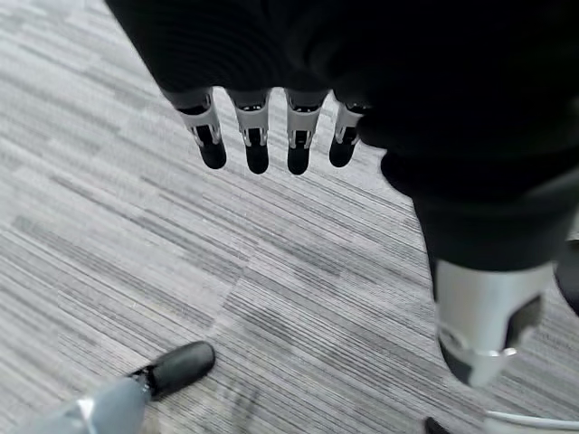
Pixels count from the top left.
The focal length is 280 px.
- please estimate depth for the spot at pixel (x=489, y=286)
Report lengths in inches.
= 2.2
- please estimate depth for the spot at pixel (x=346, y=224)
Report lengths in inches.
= 26.3
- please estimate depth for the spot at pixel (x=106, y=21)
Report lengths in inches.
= 34.5
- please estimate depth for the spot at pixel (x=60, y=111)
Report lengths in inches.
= 28.6
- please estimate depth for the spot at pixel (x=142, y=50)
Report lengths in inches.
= 2.6
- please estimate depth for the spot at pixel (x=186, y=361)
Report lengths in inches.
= 20.2
